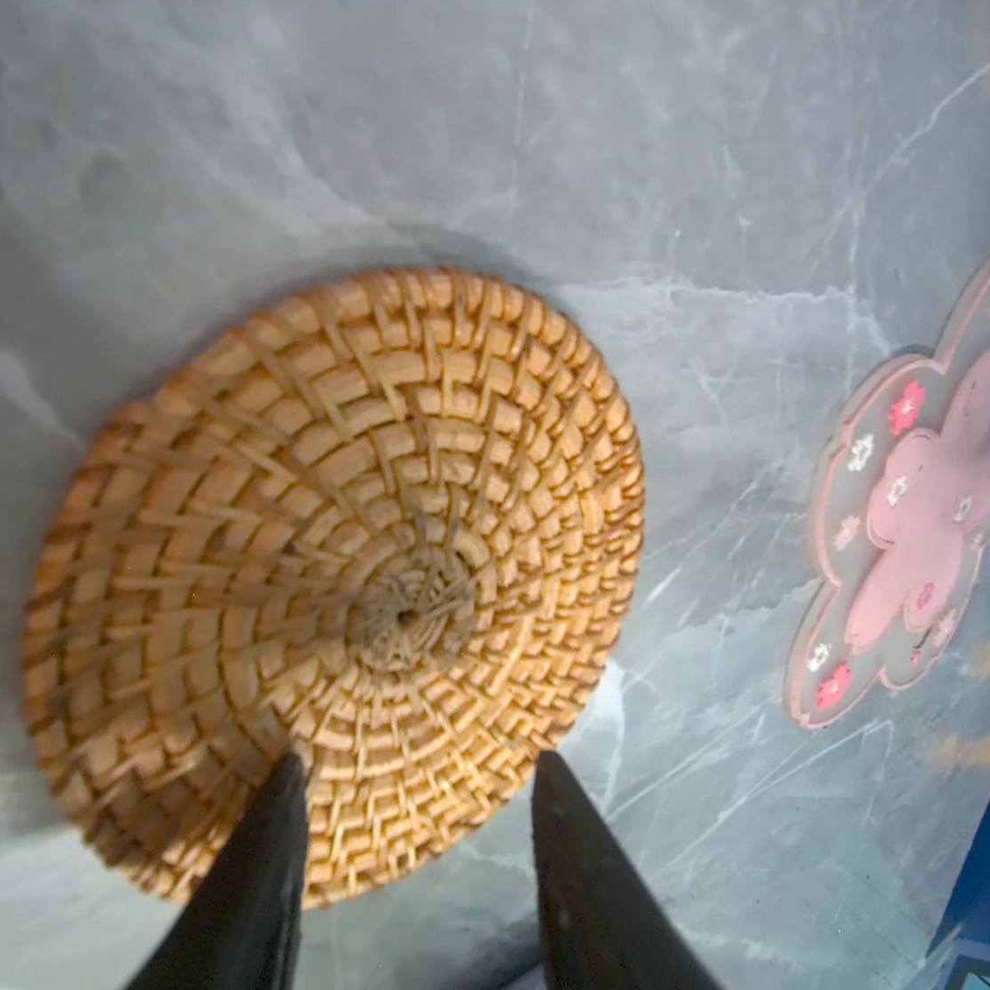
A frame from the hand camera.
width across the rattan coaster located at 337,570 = 4.1 inches
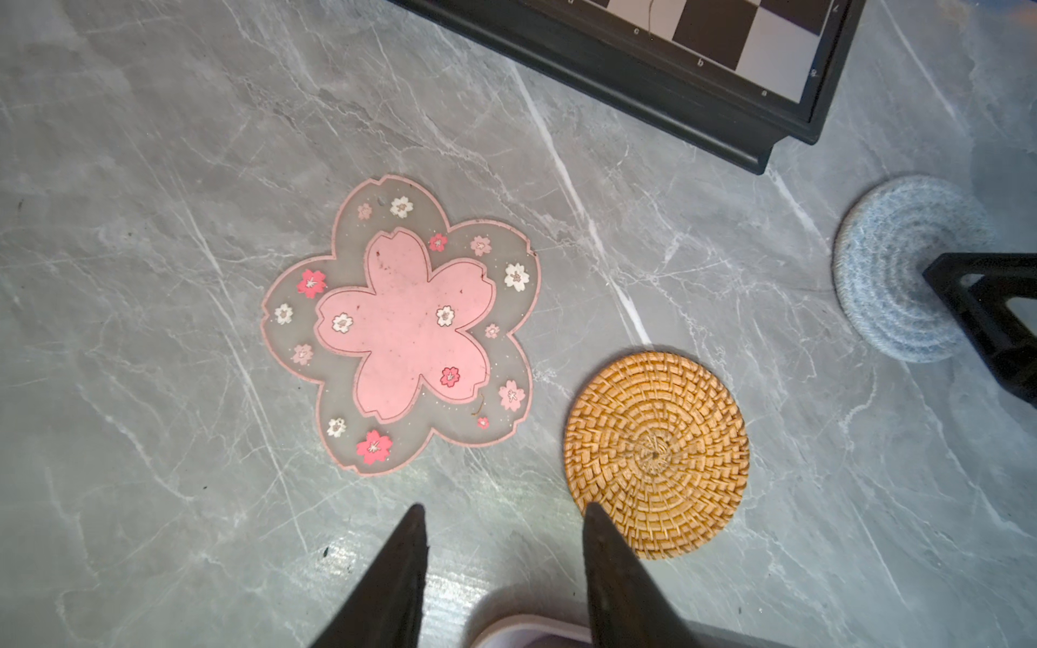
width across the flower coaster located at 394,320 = 5.6 inches
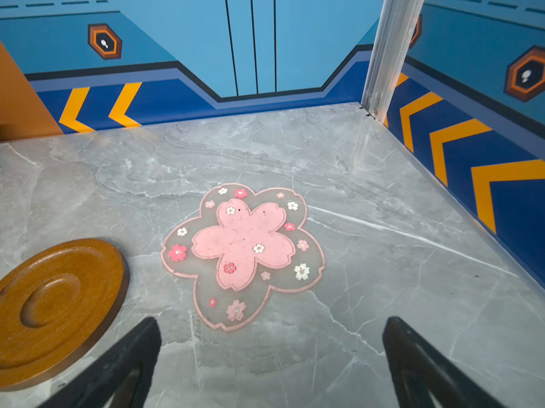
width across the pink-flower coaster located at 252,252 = 5.1 inches
